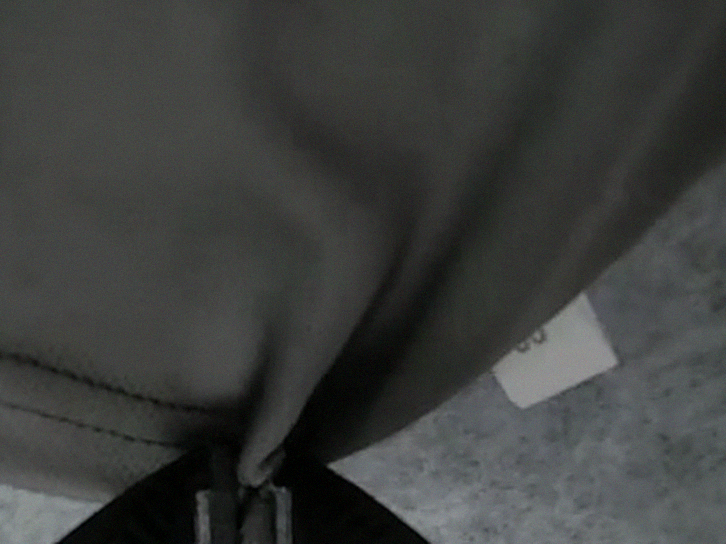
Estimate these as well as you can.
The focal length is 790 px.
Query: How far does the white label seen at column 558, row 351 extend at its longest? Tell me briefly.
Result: Physically, the white label seen at column 558, row 351 is about 1.6 centimetres in length.
